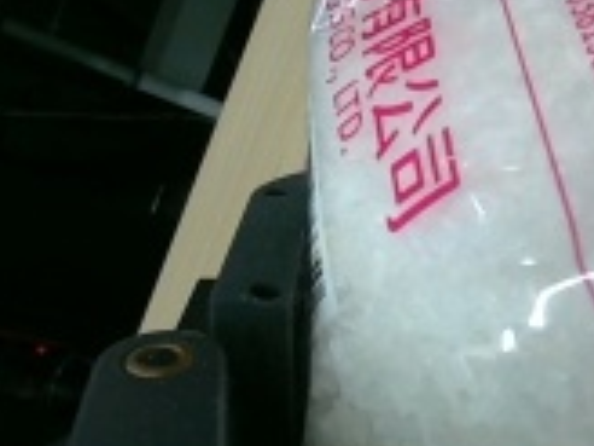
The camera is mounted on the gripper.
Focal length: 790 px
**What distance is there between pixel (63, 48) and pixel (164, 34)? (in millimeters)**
roughly 199 mm

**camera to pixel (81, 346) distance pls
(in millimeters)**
roughly 1941 mm

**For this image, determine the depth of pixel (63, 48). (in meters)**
roughly 1.619 m

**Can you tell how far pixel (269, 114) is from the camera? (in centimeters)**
roughly 46.5 cm

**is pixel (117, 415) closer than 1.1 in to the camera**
no

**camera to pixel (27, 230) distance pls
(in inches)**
roughly 69.8 in

